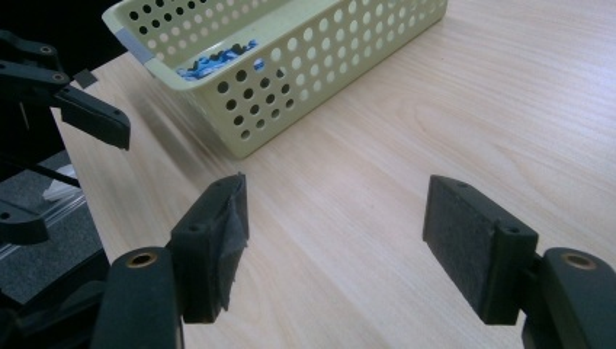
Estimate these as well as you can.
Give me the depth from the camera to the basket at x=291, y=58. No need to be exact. Estimated at 23 cm.
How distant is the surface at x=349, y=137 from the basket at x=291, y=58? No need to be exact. Roughly 8 cm in a straight line.
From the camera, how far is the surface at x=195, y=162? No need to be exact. The camera is 27 cm from the surface at x=195, y=162.
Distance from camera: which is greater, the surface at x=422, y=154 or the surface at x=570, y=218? Probably the surface at x=422, y=154.
